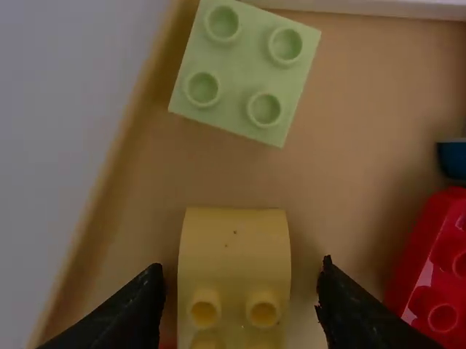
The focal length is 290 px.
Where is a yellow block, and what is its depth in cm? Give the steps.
Location: (235, 246)
Endpoints: (178, 277), (290, 278)
Size in the image = √((290 − 178)² + (278 − 277)²) = 112 px
Physical size ≈ 3.1 cm
Depth = focal length × physical size / size in the image = 290 × 3.1 / 112 = 8.0 cm
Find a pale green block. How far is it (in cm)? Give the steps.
Location: (244, 69)
Endpoints: (185, 50), (303, 89)
Size in the image = √((303 − 185)² + (89 − 50)²) = 124 px
Physical size ≈ 3.2 cm
Depth = focal length × physical size / size in the image = 290 × 3.2 / 124 = 7.5 cm
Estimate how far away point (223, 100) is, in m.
0.07
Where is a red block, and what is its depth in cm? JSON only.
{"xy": [436, 281], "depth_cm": 8.1}
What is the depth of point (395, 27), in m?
0.09
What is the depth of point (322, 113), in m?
0.09
